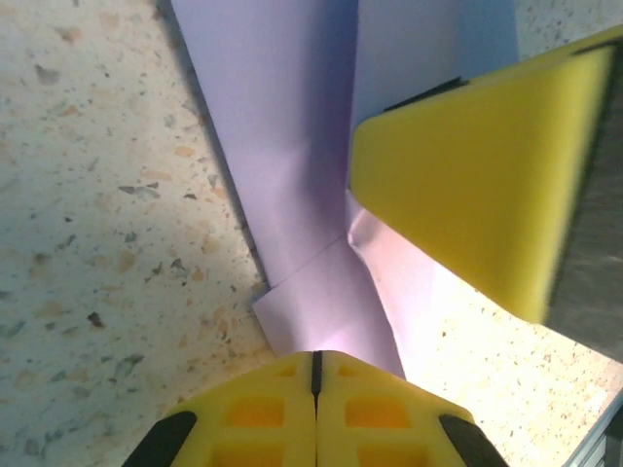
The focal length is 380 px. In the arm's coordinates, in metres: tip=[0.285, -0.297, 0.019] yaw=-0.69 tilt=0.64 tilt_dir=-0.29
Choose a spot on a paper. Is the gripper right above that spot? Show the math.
Paper: at (274, 60)
Where the gripper would land: (298, 356)
Offset right in the picture ≈ -0.007 m
Offset up in the picture ≈ 0.072 m
Picture right, in the arm's axes = (cos(yaw), sin(yaw)) = (cos(-0.69), sin(-0.69)) = (0.771, -0.637)
Picture up, in the arm's axes = (-sin(yaw), cos(yaw)) = (0.637, 0.771)
Move = offset right × picture right + offset up × picture up = -0.007 × (0.771, -0.637) + 0.072 × (0.637, 0.771) = (0.040, 0.060) m
Target = tip + move = (0.285, -0.297) + (0.040, 0.060) = (0.325, -0.237) m
Length of the move = √(0.040² + 0.060²) = 0.072 m
Lined up (within 0.02 m)? 0.072 ≥ 0.02, so no
